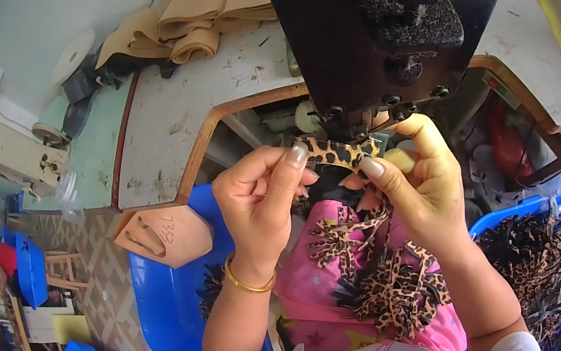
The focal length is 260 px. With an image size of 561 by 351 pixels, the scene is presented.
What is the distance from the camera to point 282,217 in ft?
0.607

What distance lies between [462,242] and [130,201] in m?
0.522

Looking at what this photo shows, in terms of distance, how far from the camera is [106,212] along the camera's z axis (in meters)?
0.463

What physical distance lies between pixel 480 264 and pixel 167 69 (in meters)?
0.611

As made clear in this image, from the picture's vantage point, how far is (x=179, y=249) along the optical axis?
2.492 ft

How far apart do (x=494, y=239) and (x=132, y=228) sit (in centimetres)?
103.1

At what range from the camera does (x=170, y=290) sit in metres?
0.816

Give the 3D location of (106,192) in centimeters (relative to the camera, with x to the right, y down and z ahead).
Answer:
(-37.9, 4.2, 45.8)

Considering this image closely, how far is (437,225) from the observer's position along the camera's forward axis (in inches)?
6.29

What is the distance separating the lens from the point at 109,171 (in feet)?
1.538

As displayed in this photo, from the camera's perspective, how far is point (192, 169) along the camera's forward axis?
41.9cm

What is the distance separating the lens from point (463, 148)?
819 millimetres

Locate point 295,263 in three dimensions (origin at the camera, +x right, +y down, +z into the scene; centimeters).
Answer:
(2.6, 18.3, 50.9)

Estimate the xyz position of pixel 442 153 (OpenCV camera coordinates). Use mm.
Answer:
(116, -14, 157)

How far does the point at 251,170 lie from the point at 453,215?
0.514ft

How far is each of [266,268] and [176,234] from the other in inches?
24.22

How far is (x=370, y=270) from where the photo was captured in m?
0.454

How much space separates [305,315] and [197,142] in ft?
1.201
